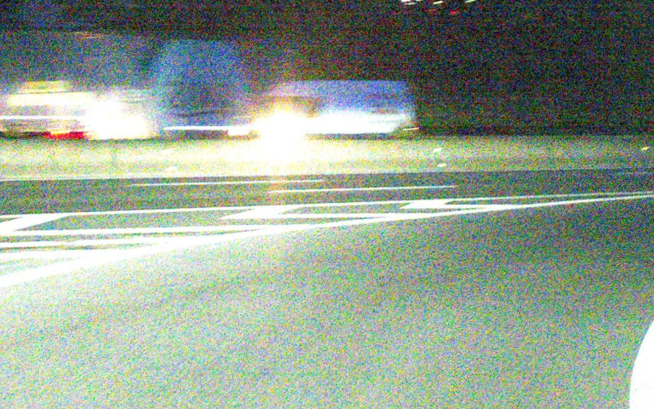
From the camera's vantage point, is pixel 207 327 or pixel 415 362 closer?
pixel 415 362

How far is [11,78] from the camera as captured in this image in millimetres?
60112

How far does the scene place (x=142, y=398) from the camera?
441 inches

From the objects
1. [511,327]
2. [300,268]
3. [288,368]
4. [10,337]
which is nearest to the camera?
[288,368]

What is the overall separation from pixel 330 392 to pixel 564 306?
20.2ft

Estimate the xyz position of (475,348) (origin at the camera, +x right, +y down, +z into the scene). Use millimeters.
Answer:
(1019, 980, 14469)

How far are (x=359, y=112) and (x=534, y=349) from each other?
51.2 meters

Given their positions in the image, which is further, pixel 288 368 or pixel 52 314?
pixel 52 314

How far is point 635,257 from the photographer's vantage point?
2322 cm

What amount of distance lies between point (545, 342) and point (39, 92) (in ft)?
155

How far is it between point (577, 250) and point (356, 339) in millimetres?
9821

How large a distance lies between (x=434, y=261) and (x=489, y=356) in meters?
7.85

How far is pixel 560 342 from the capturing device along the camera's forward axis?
48.9ft

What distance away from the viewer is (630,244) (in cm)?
2542

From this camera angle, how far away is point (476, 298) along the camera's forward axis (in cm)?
1774

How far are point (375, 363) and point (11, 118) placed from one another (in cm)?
3888

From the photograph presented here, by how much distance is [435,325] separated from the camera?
50.6 ft

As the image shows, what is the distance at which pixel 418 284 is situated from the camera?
1883 cm

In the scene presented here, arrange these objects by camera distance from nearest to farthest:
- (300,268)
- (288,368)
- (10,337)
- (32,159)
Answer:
(288,368) < (10,337) < (300,268) < (32,159)

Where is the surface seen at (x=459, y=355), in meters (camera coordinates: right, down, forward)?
(0.86, 0.97, 13.71)

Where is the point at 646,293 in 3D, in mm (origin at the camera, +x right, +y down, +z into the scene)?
(2884, 794, 19066)

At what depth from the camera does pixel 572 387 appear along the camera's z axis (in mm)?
12431

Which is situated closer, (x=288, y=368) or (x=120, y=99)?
(x=288, y=368)
